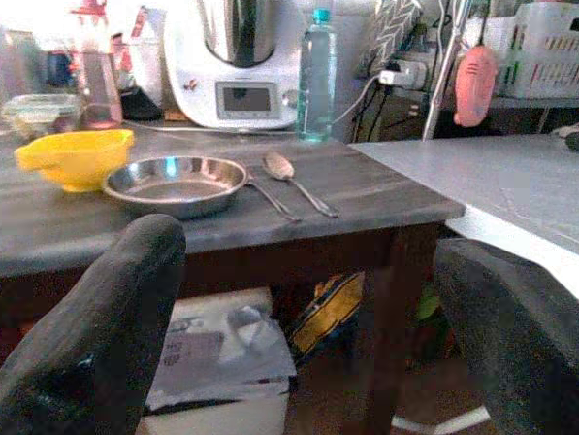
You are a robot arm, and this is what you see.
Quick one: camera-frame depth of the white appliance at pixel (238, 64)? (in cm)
approximately 79.4 cm
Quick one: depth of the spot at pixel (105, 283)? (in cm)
approximately 6.8 cm
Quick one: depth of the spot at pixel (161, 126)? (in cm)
approximately 81.4 cm
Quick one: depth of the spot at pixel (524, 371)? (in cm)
approximately 6.8 cm
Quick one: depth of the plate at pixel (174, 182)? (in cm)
approximately 49.3 cm
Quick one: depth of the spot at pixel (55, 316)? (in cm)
approximately 6.2 cm
